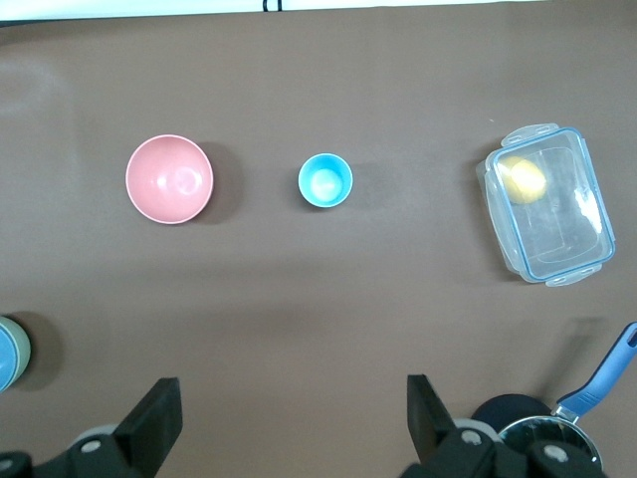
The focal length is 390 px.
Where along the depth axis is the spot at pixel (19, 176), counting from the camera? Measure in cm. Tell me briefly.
The camera is 65.0 cm from the spot at pixel (19, 176).

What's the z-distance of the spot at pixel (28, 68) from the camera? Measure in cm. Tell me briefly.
It's roughly 64.2 cm from the lens.

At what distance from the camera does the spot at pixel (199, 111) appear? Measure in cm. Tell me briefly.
Depth: 63.4 cm.

